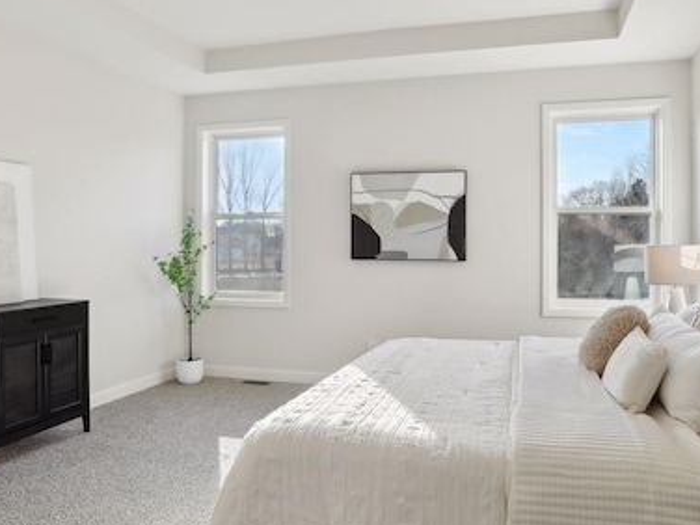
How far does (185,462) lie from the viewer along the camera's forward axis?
3.27m

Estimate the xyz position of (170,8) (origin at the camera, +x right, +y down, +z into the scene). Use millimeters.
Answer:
(-1189, -1703, 3828)

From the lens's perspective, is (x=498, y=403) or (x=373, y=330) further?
(x=373, y=330)

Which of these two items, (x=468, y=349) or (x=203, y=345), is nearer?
(x=468, y=349)

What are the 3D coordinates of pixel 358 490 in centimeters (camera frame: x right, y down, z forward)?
(3, 64, 161)

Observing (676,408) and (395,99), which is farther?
(395,99)

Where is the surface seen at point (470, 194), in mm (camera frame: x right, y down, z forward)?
(988, -557, 4517)

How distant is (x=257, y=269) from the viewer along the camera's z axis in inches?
208

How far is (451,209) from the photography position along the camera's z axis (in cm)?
455

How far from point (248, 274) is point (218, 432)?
186 centimetres

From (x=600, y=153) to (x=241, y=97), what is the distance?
3.16 meters

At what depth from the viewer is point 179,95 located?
17.4 feet

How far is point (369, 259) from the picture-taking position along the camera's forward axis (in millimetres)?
4799

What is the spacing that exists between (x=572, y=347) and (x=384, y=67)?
8.58 ft

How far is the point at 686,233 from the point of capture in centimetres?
401

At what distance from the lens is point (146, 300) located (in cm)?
496

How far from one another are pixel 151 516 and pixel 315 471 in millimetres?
1373

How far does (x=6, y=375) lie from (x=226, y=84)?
2.82 metres

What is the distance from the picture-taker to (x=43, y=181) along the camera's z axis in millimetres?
4010

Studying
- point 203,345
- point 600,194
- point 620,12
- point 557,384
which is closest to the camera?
point 557,384

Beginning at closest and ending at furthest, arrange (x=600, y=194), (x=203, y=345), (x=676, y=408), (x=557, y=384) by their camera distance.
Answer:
(x=676, y=408), (x=557, y=384), (x=600, y=194), (x=203, y=345)

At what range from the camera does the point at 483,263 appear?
451 cm

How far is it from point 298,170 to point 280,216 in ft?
1.55
